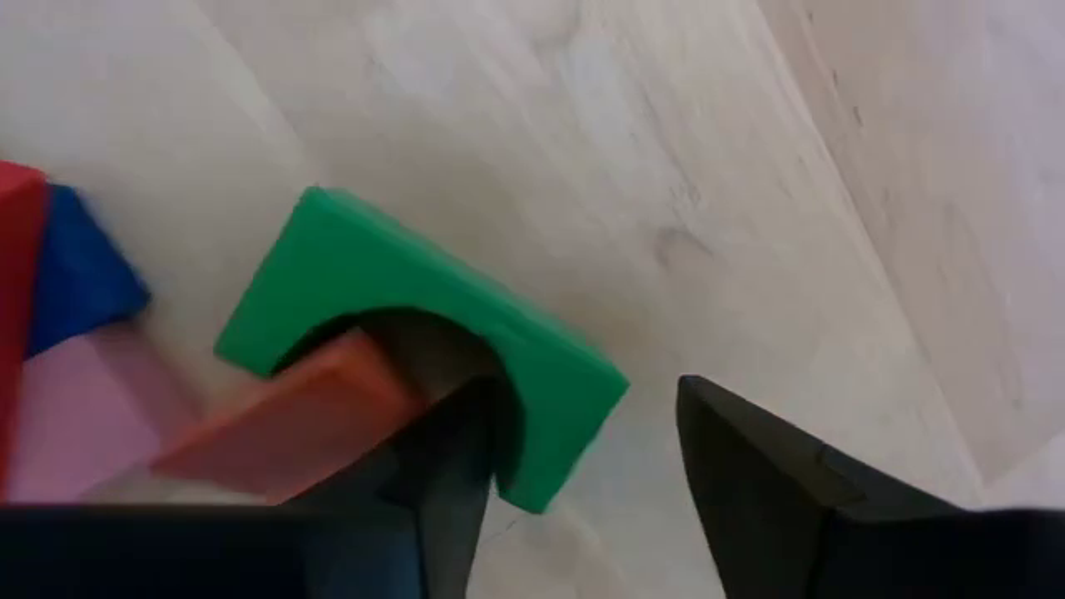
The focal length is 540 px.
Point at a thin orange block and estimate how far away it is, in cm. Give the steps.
Position in the image: (283, 426)
Endpoints: (210, 484), (395, 369)
Apparent span = √((395 − 210)² + (484 − 369)²) = 218 px
Physical span ≈ 3.8 cm
Depth = focal length × physical span ÷ apparent span = 540 × 3.8 ÷ 218 = 9.4 cm
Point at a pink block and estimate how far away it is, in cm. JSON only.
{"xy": [74, 416], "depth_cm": 9.2}
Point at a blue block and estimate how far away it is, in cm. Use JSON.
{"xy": [74, 273], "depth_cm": 8.7}
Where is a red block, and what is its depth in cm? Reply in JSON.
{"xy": [14, 301], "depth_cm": 8.0}
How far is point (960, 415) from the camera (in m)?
0.142
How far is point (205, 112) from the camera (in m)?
0.100
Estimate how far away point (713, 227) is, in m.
0.121
